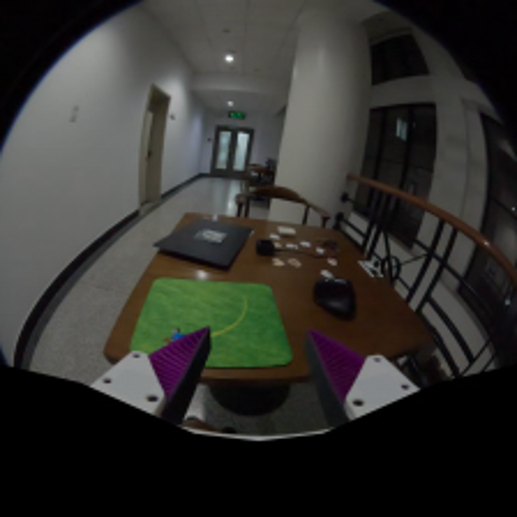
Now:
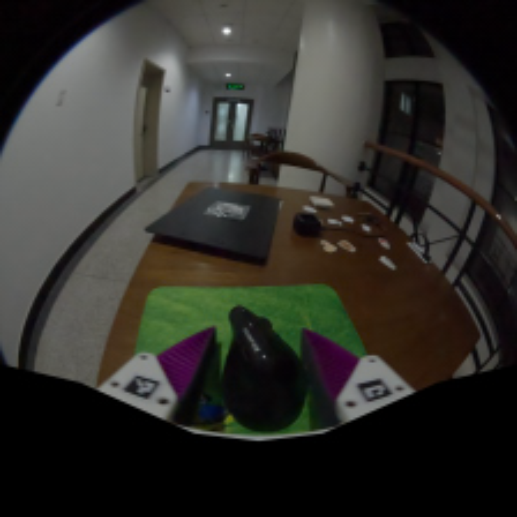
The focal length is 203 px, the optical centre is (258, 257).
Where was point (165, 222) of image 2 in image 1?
[166, 242]
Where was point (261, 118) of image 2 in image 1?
[261, 148]
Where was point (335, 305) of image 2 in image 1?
[268, 296]
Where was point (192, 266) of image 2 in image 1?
[182, 269]
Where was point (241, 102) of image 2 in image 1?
[242, 131]
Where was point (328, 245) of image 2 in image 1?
[278, 262]
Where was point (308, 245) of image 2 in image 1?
[263, 261]
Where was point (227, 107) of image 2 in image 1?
[229, 135]
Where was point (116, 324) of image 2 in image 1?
[133, 295]
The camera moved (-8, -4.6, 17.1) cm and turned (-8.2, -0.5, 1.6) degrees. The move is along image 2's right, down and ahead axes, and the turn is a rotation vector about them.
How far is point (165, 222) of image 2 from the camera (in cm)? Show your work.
Match in image 1: (166, 242)
Lens distortion: too large to triangulate
Depth by eye ≈ 35.0 cm
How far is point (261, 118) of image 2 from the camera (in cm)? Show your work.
Match in image 1: (261, 148)
Lens distortion: too large to triangulate
Depth by eye ≈ 546.9 cm
